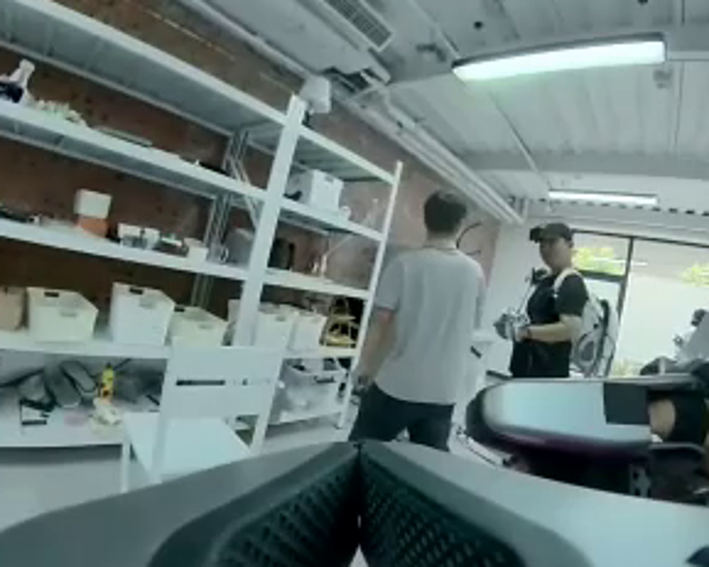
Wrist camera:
The white shelving located at (50, 231) and the surface at (57, 447): which is further from the camera?
surface at (57, 447)

Can you tell how far the surface at (30, 406) is from the camera, in metres? Just the number.
1.42

Depth reading at the surface at (246, 173), in metres? Just the number.
2.48

I'd like the distance from the camera to the surface at (278, 391). (in metres) Just the number.
2.14

If I'm looking through this camera, how far away is the surface at (599, 447), in metres? Just the number.
0.13

How far from the camera would you say the surface at (249, 234) is, in metres? Just the number.
2.37

How much distance separates the camera from the surface at (207, 79), in metres? Just the number.
1.56

